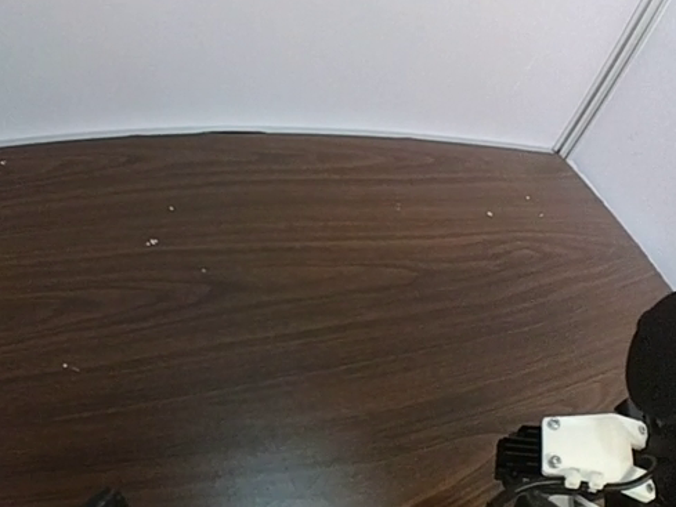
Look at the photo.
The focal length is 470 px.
please estimate depth for the point at column 650, row 158
Tell me briefly.
=> It's about 28 inches away.
distance camera the point at column 32, row 314
Tell me briefly.
=> Looks like 12 inches.
What is the depth value of the point at column 476, row 151? Tell me briefly.
=> That's 28 inches.
Camera distance of the point at column 675, row 122? Tell me briefly.
=> Roughly 26 inches from the viewpoint.
